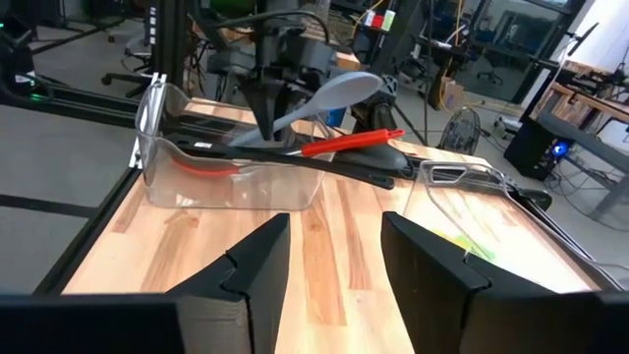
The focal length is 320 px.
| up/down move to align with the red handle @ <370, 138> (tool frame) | 3.7 centimetres down |
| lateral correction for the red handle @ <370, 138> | right |
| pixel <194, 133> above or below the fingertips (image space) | above |
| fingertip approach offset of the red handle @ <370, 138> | 28.2 centimetres |
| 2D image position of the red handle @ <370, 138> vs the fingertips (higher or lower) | higher |
